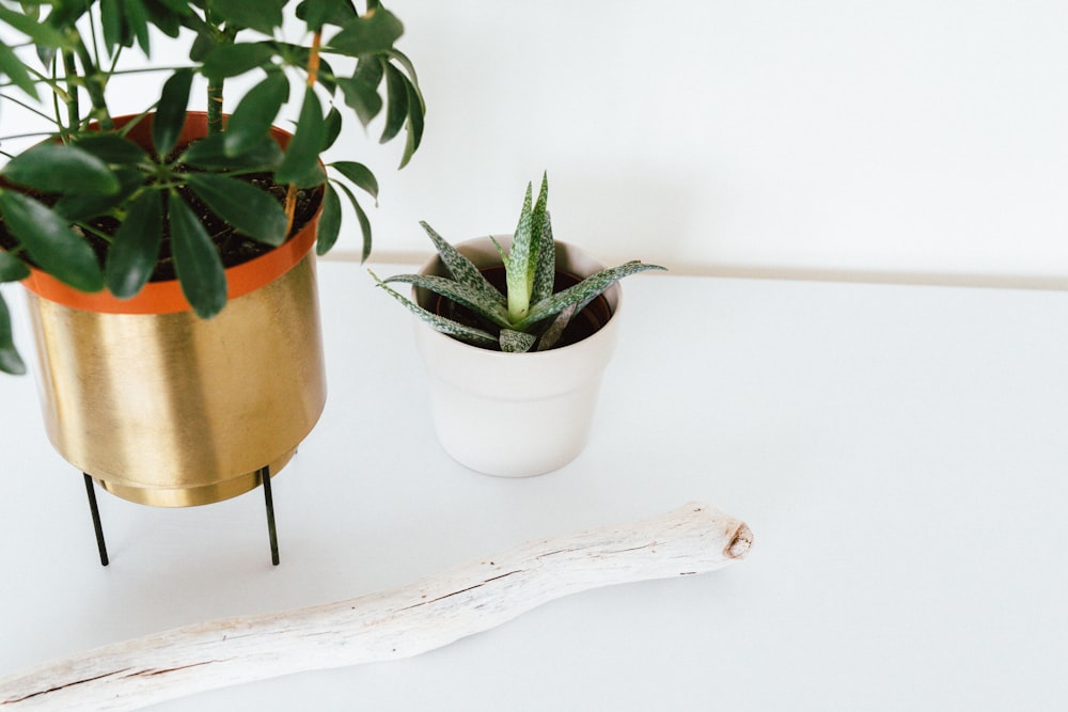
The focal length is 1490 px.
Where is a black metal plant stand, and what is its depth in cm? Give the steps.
Position in the image: (267, 500)
Opposite edges: (94, 519), (273, 510)
Size in pixels = √((273 - 94)² + (519 - 510)²) = 179 px
Physical size ≈ 11.1 cm
Depth = focal length × physical size / size in pixels = 1490 × 11.1 / 179 = 92.4 cm
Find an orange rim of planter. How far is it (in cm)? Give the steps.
Position in the image: (172, 288)
Opposite edges: (37, 295), (322, 205)
Size in pixels = √((322 - 37)² + (295 - 205)²) = 299 px
Physical size ≈ 16.5 cm
Depth = focal length × physical size / size in pixels = 1490 × 16.5 / 299 = 82.2 cm
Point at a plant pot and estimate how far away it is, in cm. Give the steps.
Position in the image: (184, 375)
Opposite edges: (46, 423), (318, 323)
Size in pixels = √((318 - 46)² + (423 - 323)²) = 290 px
Physical size ≈ 16.7 cm
Depth = focal length × physical size / size in pixels = 1490 × 16.7 / 290 = 85.8 cm
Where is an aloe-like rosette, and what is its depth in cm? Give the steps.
Position in the image: (522, 286)
Opposite edges: (396, 299), (661, 267)
Size in pixels = √((661 - 396)² + (299 - 267)²) = 267 px
Physical size ≈ 17.3 cm
Depth = focal length × physical size / size in pixels = 1490 × 17.3 / 267 = 96.5 cm
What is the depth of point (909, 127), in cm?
113.4
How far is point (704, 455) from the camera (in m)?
1.032
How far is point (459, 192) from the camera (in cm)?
117.0
